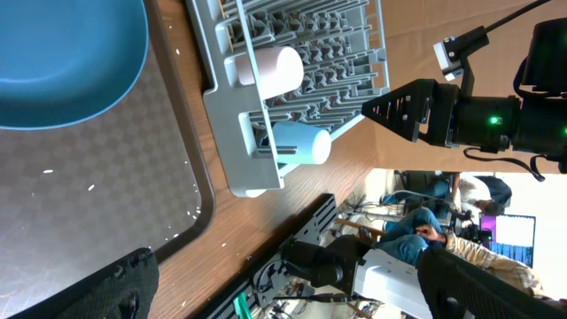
### Across and up/down, how far is the big round blue plate located at <73, 41> from where the TCP is pointing?
[A] 20.5 cm to the left; 5.4 cm up
[B] 20.5 cm to the right; 5.4 cm up
[C] 20.5 cm to the left; 5.4 cm down
[D] 20.5 cm to the right; 5.4 cm down
A

### How far ahead along the tool axis is the big round blue plate located at <73, 41> from the TCP?
[A] 22.8 cm
[B] 11.6 cm
[C] 44.6 cm
A

